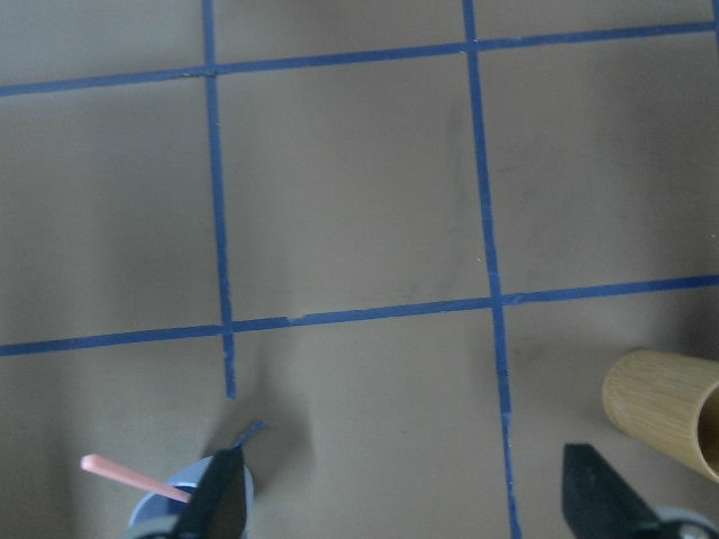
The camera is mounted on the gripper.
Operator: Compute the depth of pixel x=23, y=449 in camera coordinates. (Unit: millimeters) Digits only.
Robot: 465
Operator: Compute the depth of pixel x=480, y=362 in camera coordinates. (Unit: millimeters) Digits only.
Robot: 472
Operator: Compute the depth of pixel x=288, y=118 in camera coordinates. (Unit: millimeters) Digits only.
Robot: 464
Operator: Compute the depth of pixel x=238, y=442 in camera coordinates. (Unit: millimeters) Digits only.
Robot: 467
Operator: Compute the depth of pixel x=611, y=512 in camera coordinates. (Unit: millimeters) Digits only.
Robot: 117
